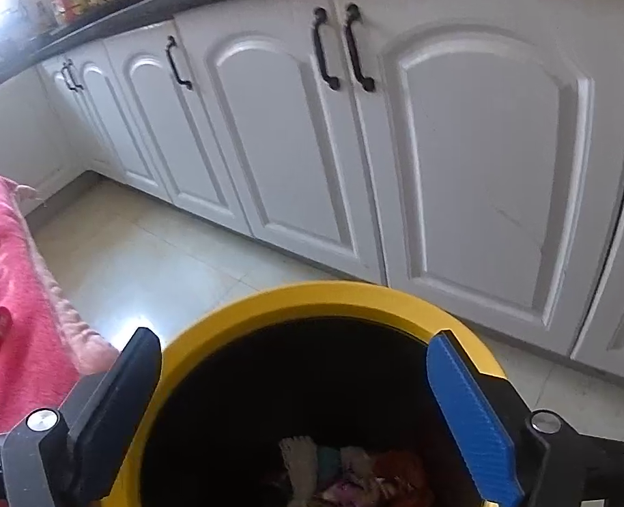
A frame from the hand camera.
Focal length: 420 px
quick check: the yellow-rimmed black bin at pixel (319,296) or the surface at (481,301) closer to cam?
yellow-rimmed black bin at pixel (319,296)

I want to know how far the surface at (47,387) is from the camera. Measure in inches. Number only.
9.4

Distance of the surface at (55,253) from the lens, in inches? Number only.
57.8

Along the viewing direction, how far away is the surface at (226,267), in inches? Number only.
46.3

